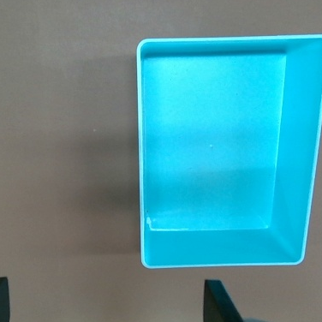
what depth is the spot at pixel 147,85 at
Give it in m. -> 0.521 m.
how far away is the teal bin seen at 295,150 from the camera in this shot
Give it in m. -> 0.508 m.
Distance of the spot at pixel 54,163 from the lens, in m? -> 0.538 m.
So how far away from us is the spot at pixel 202,92 in this picture, in m? -> 0.531 m.
In the actual world, the spot at pixel 4,238 is how far from the teal bin seen at 295,150, in m? -> 0.504 m.
